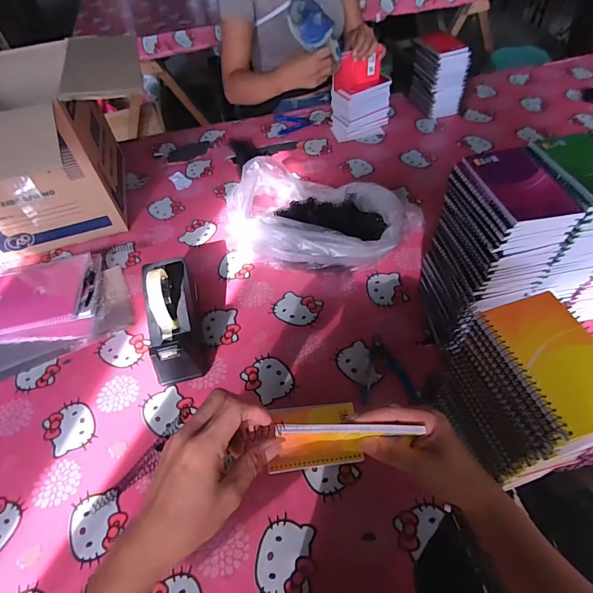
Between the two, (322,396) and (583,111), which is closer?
(322,396)

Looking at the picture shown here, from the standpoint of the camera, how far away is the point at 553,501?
50.2cm

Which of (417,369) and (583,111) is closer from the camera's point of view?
(417,369)

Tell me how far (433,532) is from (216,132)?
3.683ft

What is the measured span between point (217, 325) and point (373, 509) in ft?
1.29

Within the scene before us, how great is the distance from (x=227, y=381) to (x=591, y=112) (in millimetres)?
1222

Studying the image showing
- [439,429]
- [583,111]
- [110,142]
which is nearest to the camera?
[439,429]

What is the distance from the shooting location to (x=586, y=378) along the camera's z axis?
13.29 inches

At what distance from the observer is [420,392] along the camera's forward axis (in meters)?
0.61

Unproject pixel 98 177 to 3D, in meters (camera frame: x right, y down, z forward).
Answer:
(-0.410, -0.246, 0.802)

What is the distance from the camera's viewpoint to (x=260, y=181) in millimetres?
908

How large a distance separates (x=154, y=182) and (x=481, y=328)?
91.2 centimetres

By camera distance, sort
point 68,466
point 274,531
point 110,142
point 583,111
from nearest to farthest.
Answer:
point 274,531, point 68,466, point 110,142, point 583,111

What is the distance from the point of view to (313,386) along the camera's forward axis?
2.081ft

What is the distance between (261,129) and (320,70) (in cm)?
29.6

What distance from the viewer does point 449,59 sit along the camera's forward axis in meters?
1.01

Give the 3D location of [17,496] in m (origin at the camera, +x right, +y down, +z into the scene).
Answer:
(-0.402, 0.288, 0.560)

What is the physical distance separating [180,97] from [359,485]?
7.455 ft

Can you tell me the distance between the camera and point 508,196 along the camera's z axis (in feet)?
1.47

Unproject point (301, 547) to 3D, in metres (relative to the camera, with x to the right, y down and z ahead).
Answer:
(0.006, 0.321, 0.497)

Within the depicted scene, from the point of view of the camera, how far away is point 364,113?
1.07 m

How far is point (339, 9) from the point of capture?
113.2 centimetres

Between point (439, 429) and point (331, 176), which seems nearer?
point (439, 429)
